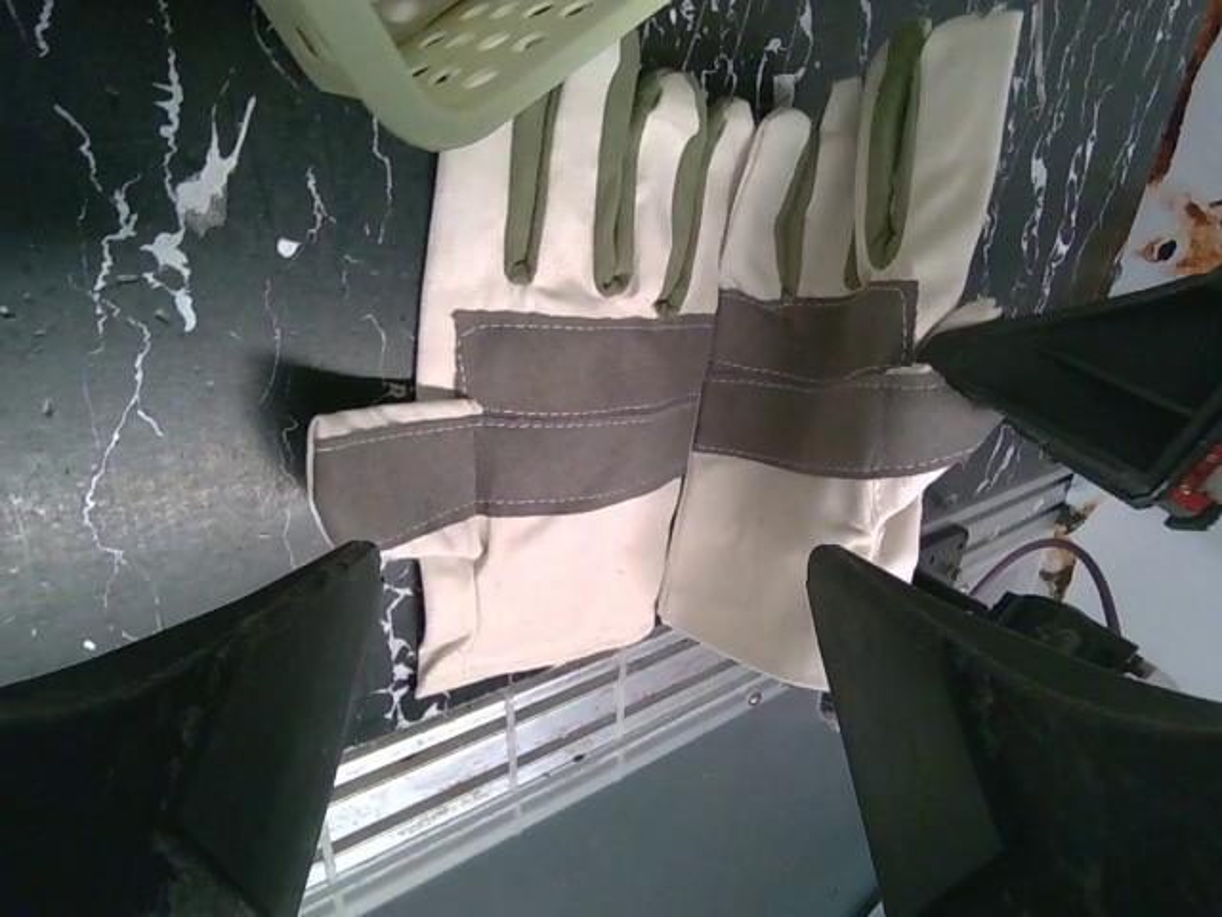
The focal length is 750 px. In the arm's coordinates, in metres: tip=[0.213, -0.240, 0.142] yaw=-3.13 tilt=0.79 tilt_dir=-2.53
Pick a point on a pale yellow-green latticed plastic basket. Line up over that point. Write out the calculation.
Pale yellow-green latticed plastic basket: at (443, 71)
Going straight down, the gripper lands at: (340, 385)
Gap right in the picture ≈ 0.018 m
Gap up in the picture ≈ 0.089 m
Picture right, in the arm's axes = (cos(yaw), sin(yaw)) = (cos(-3.13), sin(-3.13)) = (-1.000, -0.012)
Picture up, in the arm's axes = (-sin(yaw), cos(yaw)) = (0.012, -1.000)
Move = gap right × picture right + gap up × picture up = 0.018 × (-1.000, -0.012) + 0.089 × (0.012, -1.000) = (-0.017, -0.089) m
Goal = tip + move = (0.213, -0.240) + (-0.017, -0.089) = (0.196, -0.329) m
Length of the move = √((-0.017)² + (-0.089)²) = 0.091 m
Lined up to begin with (within 0.02 m)? 0.091 ≥ 0.02, so no
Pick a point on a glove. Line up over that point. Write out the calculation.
Glove: at (527, 476)
Going straight down, the gripper lands at: (340, 385)
Gap right in the picture ≈ 0.059 m
Gap up in the picture ≈ -0.047 m
Picture right, in the arm's axes = (cos(yaw), sin(yaw)) = (cos(-3.13), sin(-3.13)) = (-1.000, -0.012)
Picture up, in the arm's axes = (-sin(yaw), cos(yaw)) = (0.012, -1.000)
Move = gap right × picture right + gap up × picture up = 0.059 × (-1.000, -0.012) + (-0.047) × (0.012, -1.000) = (-0.060, 0.046) m
Goal = tip + move = (0.213, -0.240) + (-0.060, 0.046) = (0.153, -0.194) m
Length of the move = √((-0.060)² + 0.046²) = 0.076 m
Lined up to begin with (within 0.02 m)? 0.076 ≥ 0.02, so no
